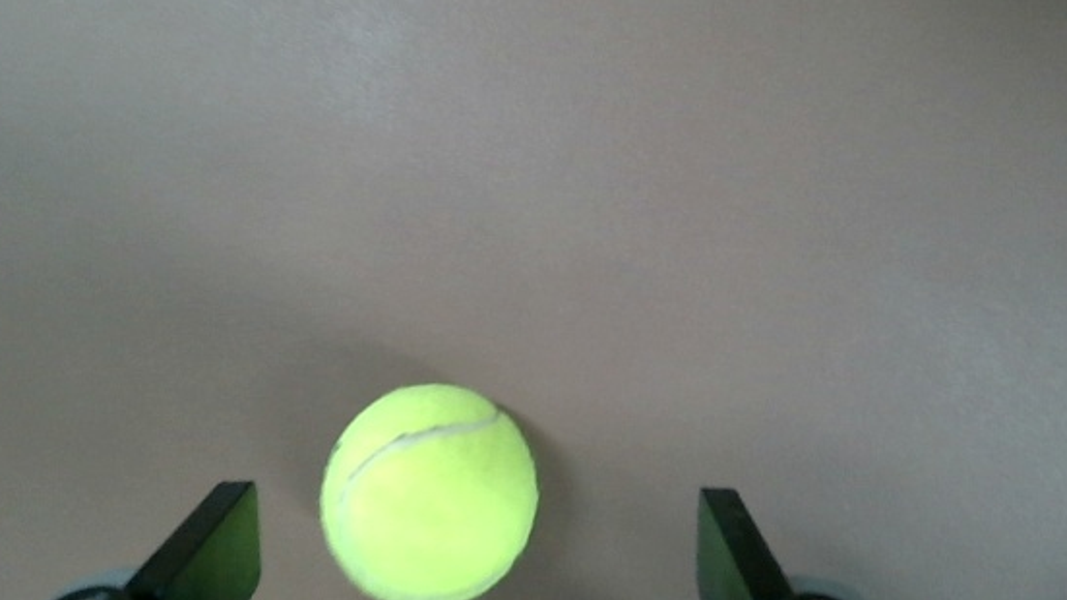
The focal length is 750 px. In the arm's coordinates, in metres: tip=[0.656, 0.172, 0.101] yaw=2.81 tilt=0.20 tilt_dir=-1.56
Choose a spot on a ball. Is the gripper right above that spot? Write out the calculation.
Ball: pixel (428, 496)
Going straight down, the gripper lands at: (513, 437)
Error right in the picture ~ -0.022 m
Error up in the picture ~ -0.012 m
Picture right, in the arm's axes = (cos(yaw), sin(yaw)) = (cos(2.81), sin(2.81)) = (-0.946, 0.326)
Picture up, in the arm's axes = (-sin(yaw), cos(yaw)) = (-0.326, -0.946)
Move = error right * picture right + error up * picture up = -0.022 * (-0.946, 0.326) + (-0.012) * (-0.326, -0.946) = (0.025, 0.004) m
Target = tip + move = (0.656, 0.172) + (0.025, 0.004) = (0.681, 0.176) m
Distance to move = sqrt(0.025**2 + 0.004**2) = 0.025 m
Lined up (within 0.02 m)? 0.025 >= 0.02, so no
